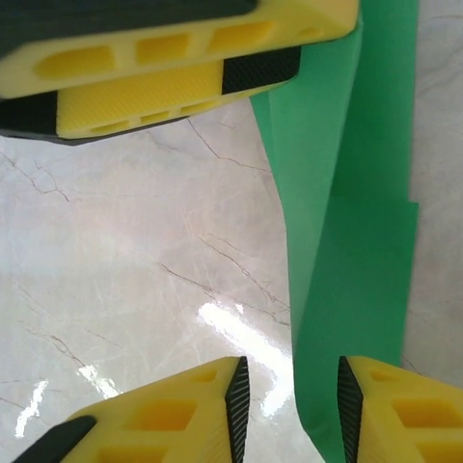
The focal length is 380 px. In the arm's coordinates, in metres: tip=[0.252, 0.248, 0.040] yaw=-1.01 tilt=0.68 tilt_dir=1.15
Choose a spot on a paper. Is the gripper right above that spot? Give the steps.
Paper: pixel (355, 240)
Spot straight below the gripper: (331, 351)
Offset right in the image ≈ 0.009 m
Offset up in the image ≈ 0.035 m
Image right, in the arm's axes = (cos(yaw), sin(yaw)) = (cos(-1.01), sin(-1.01)) = (0.532, -0.847)
Image up, in the arm's axes = (-sin(yaw), cos(yaw)) = (0.847, 0.532)
Move = offset right × image right + offset up × image up = 0.009 × (0.532, -0.847) + 0.035 × (0.847, 0.532) = (0.034, 0.011) m
Goal = tip + move = (0.252, 0.248) + (0.034, 0.011) = (0.286, 0.259) m
Distance to move = √(0.034² + 0.011²) = 0.036 m
Lined up (within 0.02 m)? 0.036 ≥ 0.02, so no
